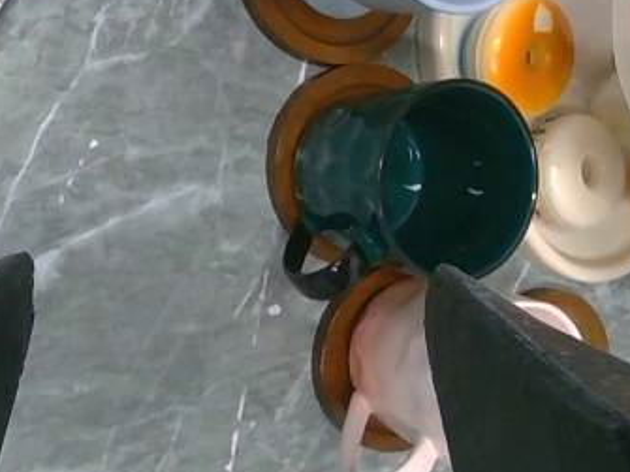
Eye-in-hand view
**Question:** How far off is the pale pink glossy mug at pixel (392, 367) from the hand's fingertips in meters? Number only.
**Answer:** 0.226

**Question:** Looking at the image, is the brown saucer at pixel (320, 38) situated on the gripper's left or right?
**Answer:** right

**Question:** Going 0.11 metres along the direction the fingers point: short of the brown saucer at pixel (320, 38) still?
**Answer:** Yes

